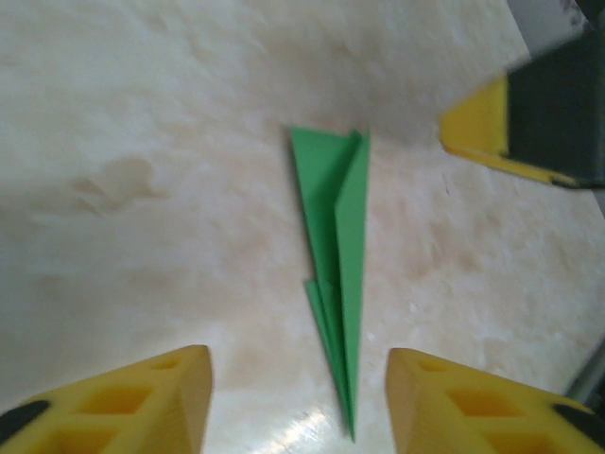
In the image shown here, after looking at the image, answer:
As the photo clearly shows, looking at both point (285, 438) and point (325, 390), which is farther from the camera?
point (325, 390)

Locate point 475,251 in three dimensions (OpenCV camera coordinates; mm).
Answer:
(162, 19, 334)

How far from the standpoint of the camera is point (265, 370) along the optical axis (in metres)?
0.20

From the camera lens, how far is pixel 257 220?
226 millimetres

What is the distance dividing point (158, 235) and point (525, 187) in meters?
0.40

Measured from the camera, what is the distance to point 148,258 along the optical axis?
18.7 cm

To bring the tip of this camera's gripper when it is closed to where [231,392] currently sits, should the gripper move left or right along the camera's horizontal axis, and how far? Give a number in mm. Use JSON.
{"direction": "left", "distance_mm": 34}

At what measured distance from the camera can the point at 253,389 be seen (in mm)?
197

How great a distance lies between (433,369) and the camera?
7.9cm

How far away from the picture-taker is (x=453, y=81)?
0.39 m

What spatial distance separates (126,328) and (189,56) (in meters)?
0.17

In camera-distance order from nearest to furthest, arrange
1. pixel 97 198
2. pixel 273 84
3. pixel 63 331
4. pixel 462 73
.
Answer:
1. pixel 63 331
2. pixel 97 198
3. pixel 273 84
4. pixel 462 73

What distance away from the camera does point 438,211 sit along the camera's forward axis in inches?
12.59

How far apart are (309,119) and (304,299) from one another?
129 millimetres

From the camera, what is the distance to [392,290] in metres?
0.27

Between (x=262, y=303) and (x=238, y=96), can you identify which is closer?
(x=262, y=303)

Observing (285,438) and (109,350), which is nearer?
(109,350)

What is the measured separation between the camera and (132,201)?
7.49 inches

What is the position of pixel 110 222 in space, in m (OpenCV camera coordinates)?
(-0.092, -0.004, 0.182)

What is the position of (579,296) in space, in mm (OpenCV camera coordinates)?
(317, 74, 413)

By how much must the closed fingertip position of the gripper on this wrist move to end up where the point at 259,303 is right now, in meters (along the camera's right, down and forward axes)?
(-0.022, 0.007, 0.118)

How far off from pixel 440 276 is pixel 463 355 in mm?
63

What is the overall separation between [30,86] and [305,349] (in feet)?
0.65

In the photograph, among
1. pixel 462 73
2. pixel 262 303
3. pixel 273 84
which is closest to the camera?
pixel 262 303

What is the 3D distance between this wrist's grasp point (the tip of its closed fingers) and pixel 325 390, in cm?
14.0

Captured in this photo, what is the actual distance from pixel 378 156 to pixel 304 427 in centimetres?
20.2

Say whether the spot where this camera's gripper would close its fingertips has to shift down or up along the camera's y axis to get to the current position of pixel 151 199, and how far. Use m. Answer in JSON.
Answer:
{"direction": "up", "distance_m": 0.051}
